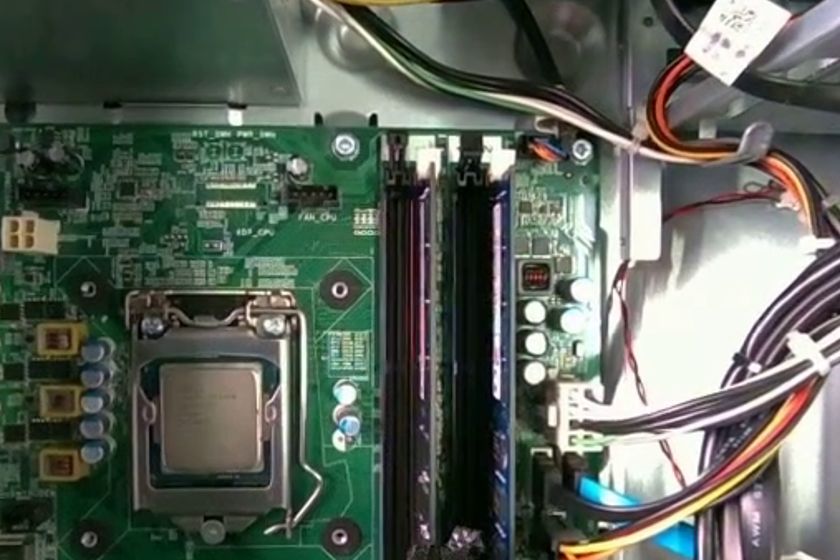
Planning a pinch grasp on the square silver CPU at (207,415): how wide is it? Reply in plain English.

I'd say 3.0 cm.

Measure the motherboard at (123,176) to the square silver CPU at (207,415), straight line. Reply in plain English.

They're about 7.6 cm apart.

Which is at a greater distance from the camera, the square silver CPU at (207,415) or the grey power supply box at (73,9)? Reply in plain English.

It's the square silver CPU.

